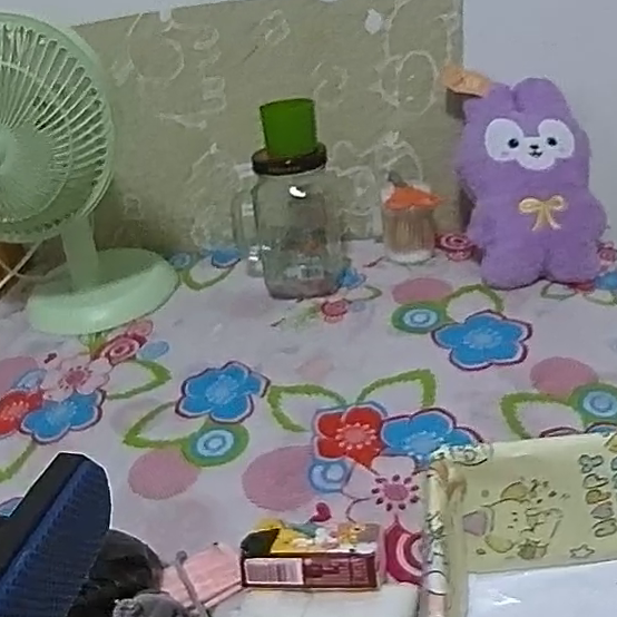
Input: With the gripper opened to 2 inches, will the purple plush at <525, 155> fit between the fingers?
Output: No
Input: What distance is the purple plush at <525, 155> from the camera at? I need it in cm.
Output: About 65 centimeters
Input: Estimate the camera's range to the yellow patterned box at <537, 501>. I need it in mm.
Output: About 311 millimeters
